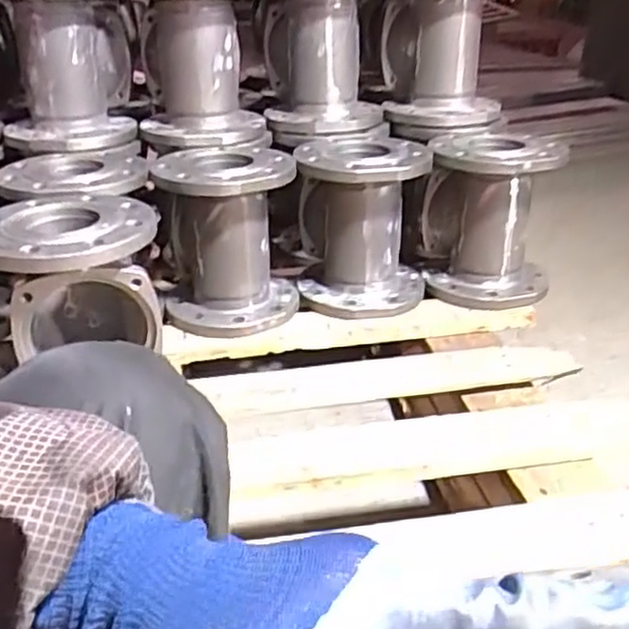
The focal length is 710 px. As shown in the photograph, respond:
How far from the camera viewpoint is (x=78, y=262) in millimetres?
695

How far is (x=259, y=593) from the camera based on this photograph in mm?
214

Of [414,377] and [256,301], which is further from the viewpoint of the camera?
[256,301]

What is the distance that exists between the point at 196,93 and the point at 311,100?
18.7 centimetres

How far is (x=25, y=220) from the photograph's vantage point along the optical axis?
0.769 meters

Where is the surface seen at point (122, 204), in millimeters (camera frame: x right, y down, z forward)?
(-219, -126, 809)

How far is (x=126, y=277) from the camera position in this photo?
74.1 cm

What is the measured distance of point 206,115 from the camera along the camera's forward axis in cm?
103.7

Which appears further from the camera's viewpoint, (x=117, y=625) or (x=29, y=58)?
(x=29, y=58)

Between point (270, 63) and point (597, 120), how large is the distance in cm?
123.7

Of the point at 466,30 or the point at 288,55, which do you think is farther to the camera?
the point at 288,55

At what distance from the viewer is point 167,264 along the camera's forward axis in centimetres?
116.8

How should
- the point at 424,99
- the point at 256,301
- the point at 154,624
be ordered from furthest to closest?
the point at 424,99 → the point at 256,301 → the point at 154,624

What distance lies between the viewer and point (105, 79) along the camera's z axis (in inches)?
39.79

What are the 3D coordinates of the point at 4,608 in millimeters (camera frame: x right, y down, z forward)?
(-99, 94, 226)

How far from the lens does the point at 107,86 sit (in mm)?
1014

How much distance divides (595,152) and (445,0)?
3.914 ft

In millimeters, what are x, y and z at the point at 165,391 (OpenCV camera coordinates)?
(-69, 36, 329)

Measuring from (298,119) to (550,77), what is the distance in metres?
1.811

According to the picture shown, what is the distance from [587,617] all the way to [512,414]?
585 mm

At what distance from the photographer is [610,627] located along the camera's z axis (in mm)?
219

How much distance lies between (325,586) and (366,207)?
83.0 cm

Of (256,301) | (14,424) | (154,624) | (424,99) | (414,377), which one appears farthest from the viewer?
(424,99)
